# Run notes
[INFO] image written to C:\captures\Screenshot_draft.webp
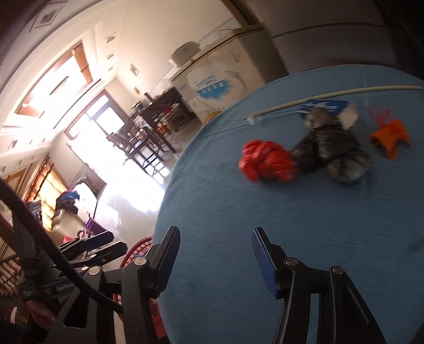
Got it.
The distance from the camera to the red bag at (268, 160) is 19 centimeters.
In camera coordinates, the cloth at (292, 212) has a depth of 16 centimeters.
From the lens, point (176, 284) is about 18 centimeters away.
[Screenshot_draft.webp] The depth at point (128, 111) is 452 centimeters.
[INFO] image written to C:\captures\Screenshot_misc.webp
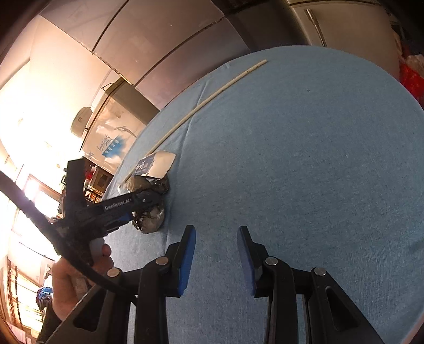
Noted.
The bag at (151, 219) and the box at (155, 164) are 11 centimeters apart.
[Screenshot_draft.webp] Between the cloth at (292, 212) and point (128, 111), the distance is 552 centimeters.
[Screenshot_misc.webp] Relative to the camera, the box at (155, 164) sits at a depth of 28 centimeters.
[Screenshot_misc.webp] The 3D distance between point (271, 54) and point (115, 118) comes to 104 centimeters.
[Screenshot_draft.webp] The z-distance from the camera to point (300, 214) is 15 centimeters.
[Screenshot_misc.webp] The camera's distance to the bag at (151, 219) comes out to 22 centimeters.
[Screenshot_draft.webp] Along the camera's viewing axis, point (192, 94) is 152 centimeters out.
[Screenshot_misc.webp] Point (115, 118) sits 97 centimeters from the camera.
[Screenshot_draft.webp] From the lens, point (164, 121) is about 326 centimeters away.
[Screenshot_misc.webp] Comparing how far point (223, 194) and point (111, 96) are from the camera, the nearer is point (223, 194).
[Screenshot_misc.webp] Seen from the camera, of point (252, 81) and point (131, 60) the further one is point (131, 60).
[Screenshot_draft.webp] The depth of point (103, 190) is 384 centimeters.
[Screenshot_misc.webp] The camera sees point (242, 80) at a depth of 35 centimeters.
